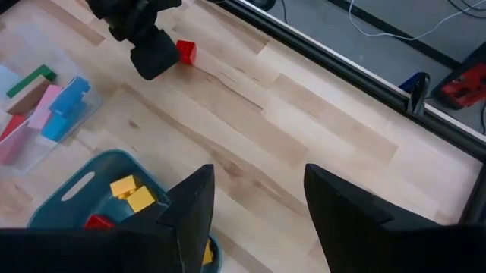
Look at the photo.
Q: If a right-to-left scan line sweeps across the photo, does it pass the gripper after or before the red cube near column 186, row 46?
a) before b) after
A: a
Q: If this photo were mirrored horizontally, which would appear on the left, the blue block near column 70, row 97 or the red cube near column 186, row 46?
a) the blue block b) the red cube
A: b
Q: Is the right half of the image free of the blue block near column 70, row 97?
a) yes b) no
A: a
Q: If the robot grabbed at the view's centre and missed the yellow block near column 140, row 199, which way should the next attempt move, left or right?
a) right b) left
A: b
